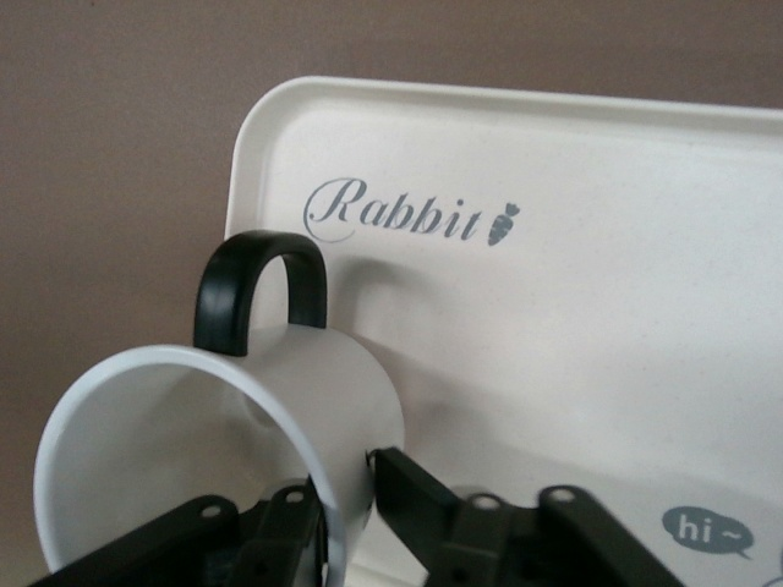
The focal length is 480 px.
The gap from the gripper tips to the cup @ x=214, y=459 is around 64 millimetres.
